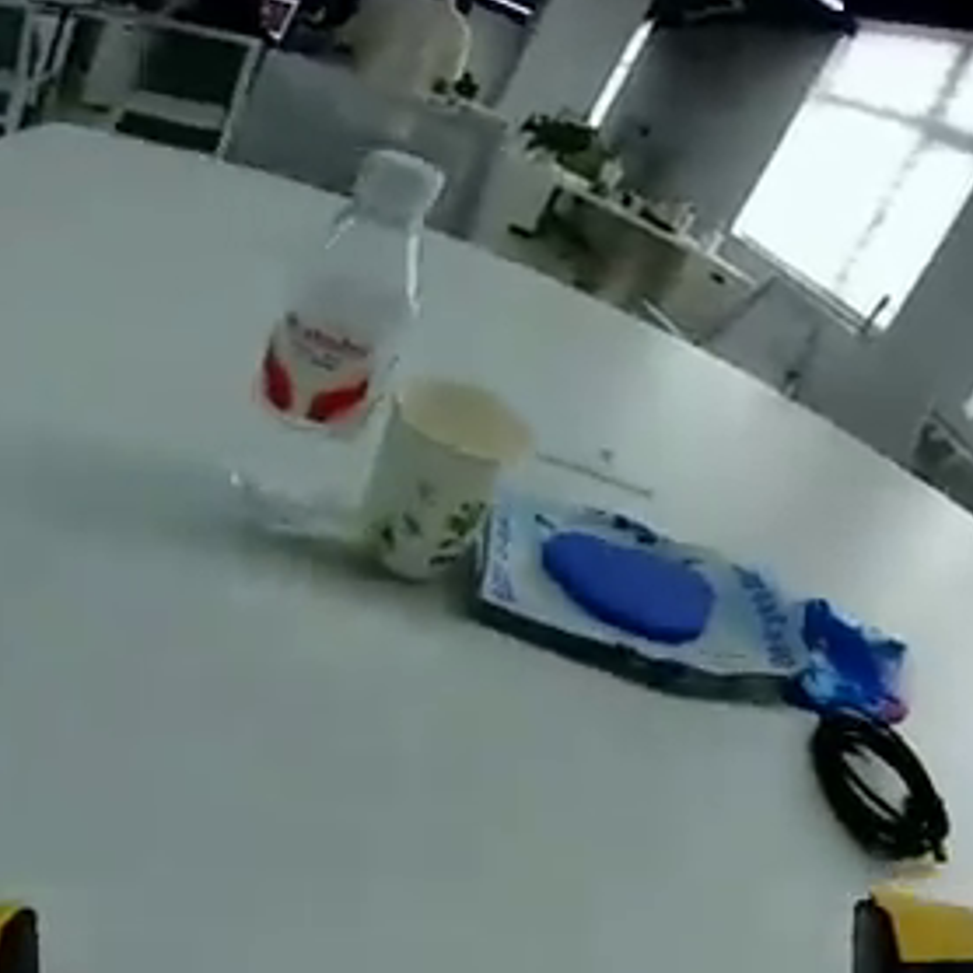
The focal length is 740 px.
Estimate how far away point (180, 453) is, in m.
0.354
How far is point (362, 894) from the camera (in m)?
0.224
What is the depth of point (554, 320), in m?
0.836
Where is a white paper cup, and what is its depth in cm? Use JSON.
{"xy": [449, 432], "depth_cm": 32.0}
